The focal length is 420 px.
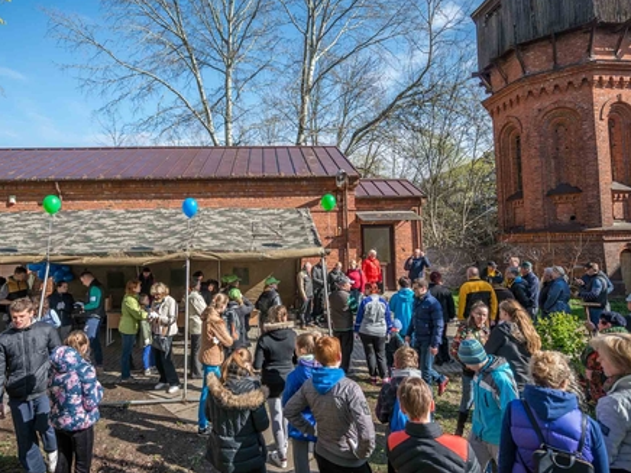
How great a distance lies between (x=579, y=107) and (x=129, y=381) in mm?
18891

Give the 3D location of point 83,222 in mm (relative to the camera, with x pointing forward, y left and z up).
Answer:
(10138, 5810, 370)

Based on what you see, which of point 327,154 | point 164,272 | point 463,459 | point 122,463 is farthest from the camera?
point 327,154

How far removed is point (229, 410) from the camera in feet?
10.3

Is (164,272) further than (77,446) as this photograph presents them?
Yes

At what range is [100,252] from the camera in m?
7.71

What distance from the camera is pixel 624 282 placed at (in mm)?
17326

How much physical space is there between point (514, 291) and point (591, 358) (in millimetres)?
4042

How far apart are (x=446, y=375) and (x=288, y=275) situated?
5.79 metres

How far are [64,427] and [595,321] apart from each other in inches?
363

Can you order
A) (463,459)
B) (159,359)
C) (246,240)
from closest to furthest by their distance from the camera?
(463,459)
(159,359)
(246,240)

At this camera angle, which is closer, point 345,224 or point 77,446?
point 77,446

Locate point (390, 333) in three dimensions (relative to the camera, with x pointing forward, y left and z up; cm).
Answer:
(752, -126, -167)

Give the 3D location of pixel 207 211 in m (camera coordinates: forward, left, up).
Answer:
(11.20, 2.95, 0.68)

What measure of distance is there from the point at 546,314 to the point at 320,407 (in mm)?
6847

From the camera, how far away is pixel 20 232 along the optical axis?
30.7 feet

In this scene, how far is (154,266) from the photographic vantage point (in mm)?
11919

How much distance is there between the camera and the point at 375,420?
20.3 ft

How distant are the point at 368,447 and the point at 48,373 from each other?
3111 millimetres

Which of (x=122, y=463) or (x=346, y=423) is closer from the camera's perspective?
(x=346, y=423)

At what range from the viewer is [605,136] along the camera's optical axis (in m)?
17.5

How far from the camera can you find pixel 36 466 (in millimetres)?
4222

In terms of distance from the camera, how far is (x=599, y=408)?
2976 millimetres
